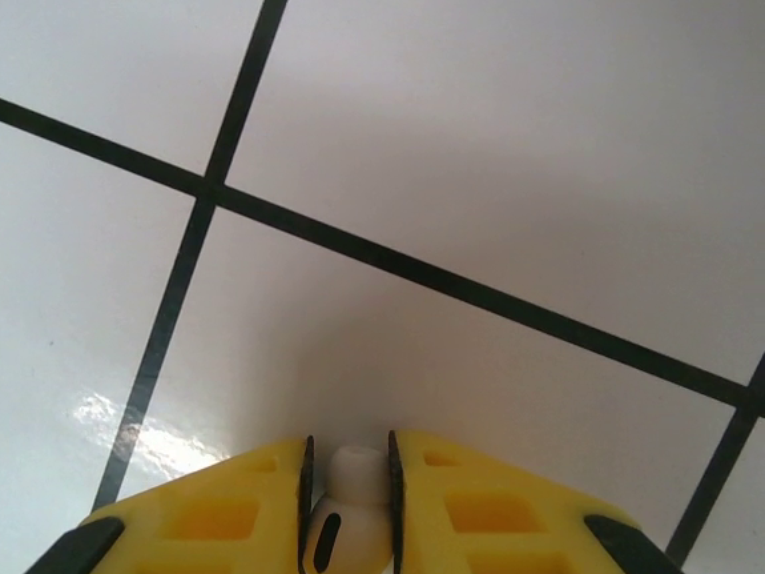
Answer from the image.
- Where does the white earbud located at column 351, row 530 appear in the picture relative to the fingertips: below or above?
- Below.
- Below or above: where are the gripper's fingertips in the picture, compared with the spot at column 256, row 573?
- Above.
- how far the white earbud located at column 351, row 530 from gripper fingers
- 1.1 centimetres.
